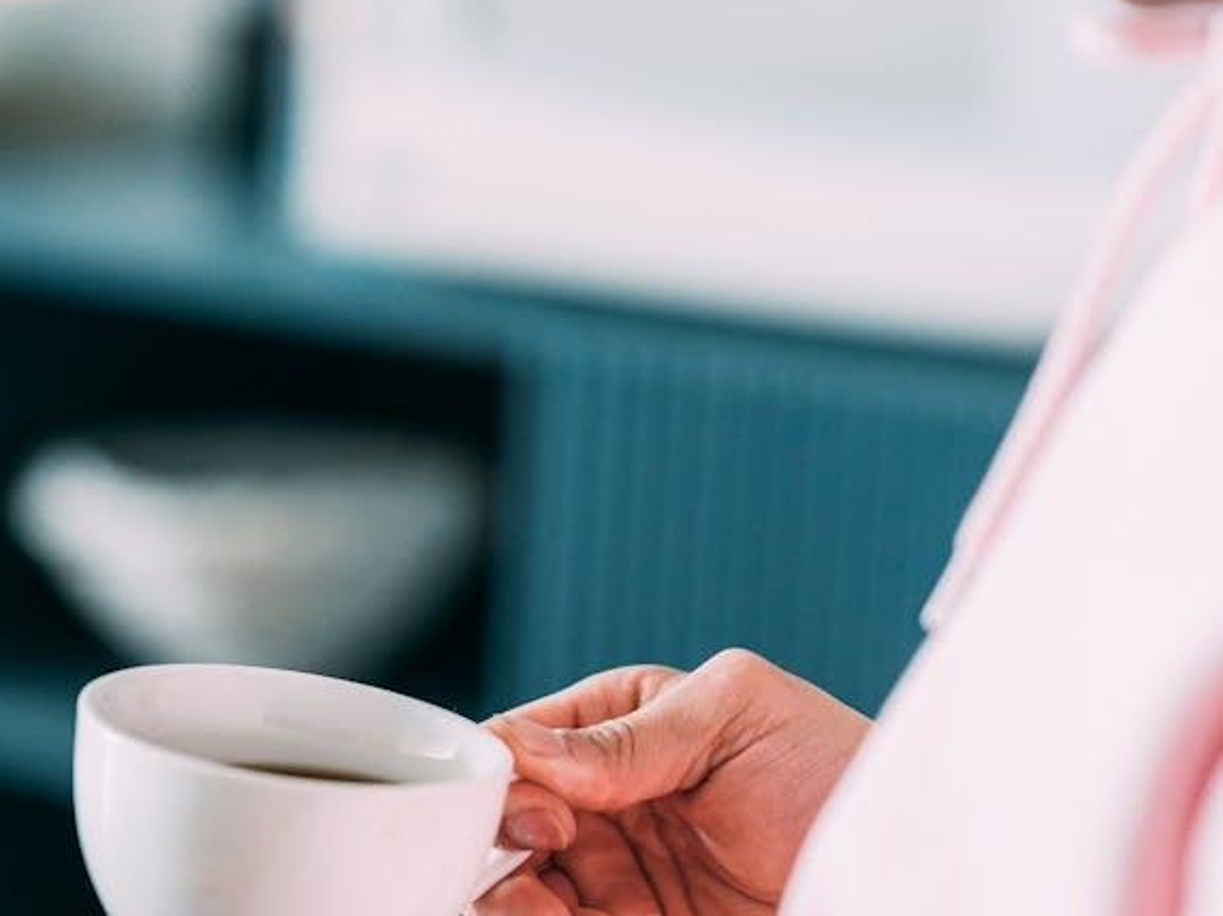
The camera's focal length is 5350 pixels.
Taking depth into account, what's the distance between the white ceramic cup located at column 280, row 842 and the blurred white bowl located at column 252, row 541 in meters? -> Approximately 1.11 m.
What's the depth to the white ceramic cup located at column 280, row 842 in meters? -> Approximately 1.25 m.
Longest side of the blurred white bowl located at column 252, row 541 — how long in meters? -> Approximately 0.20 m.
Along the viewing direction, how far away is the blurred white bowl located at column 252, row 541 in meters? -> Approximately 2.34 m.
